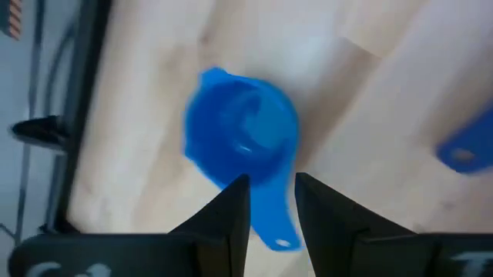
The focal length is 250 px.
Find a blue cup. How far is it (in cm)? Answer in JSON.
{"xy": [243, 138], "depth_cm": 21.1}
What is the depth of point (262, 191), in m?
0.172
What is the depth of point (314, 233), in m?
0.082
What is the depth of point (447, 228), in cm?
18.1
